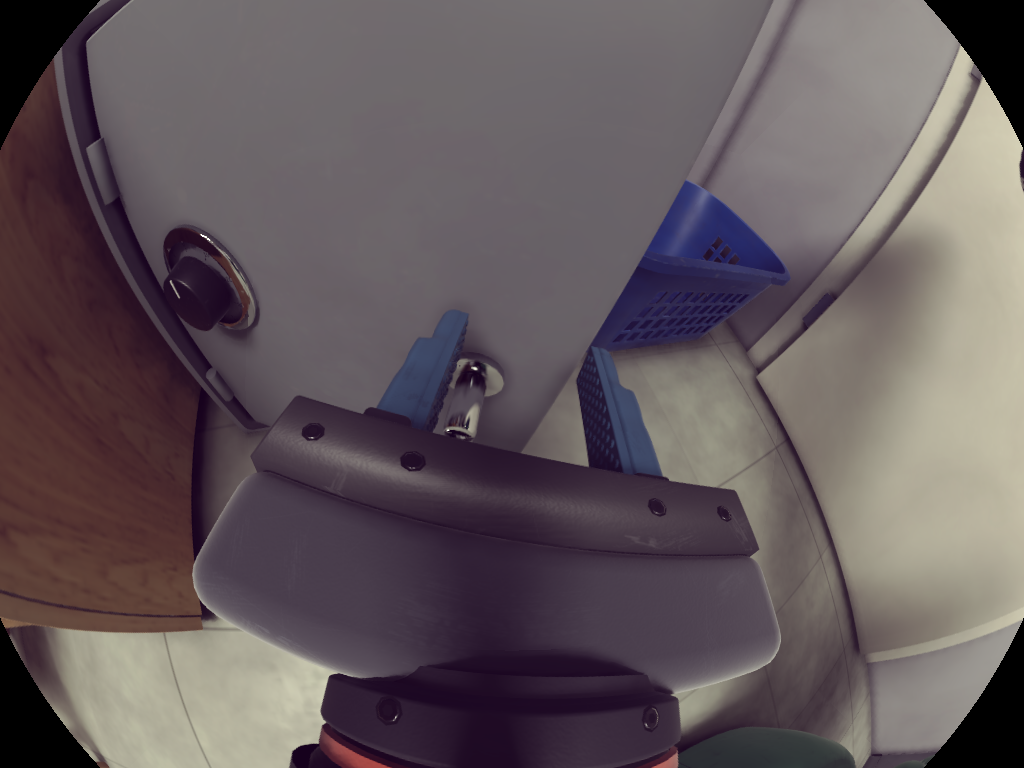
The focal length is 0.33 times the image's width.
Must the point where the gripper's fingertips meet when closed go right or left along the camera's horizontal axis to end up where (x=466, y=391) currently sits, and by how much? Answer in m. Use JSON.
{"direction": "left", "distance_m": 0.032}

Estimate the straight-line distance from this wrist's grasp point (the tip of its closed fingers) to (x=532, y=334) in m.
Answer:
0.03

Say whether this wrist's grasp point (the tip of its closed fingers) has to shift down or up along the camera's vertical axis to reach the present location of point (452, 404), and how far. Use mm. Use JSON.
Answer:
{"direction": "down", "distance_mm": 28}

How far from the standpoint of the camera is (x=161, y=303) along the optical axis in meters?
0.18

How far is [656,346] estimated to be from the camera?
2.252 feet

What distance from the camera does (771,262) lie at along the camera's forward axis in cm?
58.5

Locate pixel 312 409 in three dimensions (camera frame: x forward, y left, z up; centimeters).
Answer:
(6.1, 4.1, -0.5)

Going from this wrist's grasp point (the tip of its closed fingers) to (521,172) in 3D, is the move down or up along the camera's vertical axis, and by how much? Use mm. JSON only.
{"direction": "up", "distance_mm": 61}

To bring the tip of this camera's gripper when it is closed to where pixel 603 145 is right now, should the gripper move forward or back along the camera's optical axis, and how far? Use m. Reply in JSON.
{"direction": "back", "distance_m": 0.058}

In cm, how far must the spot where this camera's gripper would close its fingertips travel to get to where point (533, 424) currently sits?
11.8

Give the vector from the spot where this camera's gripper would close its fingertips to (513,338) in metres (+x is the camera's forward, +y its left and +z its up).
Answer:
(0.032, 0.005, 0.008)

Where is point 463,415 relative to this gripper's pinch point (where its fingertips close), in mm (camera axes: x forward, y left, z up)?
(33, 33, -34)

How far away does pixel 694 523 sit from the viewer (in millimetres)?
62

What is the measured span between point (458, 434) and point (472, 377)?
3.5 centimetres

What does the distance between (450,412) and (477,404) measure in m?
0.02

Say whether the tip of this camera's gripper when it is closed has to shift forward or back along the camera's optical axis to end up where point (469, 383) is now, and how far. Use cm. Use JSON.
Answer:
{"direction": "forward", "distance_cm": 4.5}

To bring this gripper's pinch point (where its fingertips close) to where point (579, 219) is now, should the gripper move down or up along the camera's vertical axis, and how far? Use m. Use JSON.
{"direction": "up", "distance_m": 0.048}

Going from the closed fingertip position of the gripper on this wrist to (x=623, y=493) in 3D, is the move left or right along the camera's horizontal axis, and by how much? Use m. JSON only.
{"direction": "right", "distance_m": 0.017}

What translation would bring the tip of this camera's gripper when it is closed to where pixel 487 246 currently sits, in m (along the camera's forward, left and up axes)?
(-0.014, 0.017, 0.043)

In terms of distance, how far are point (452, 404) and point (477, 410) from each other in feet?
0.05
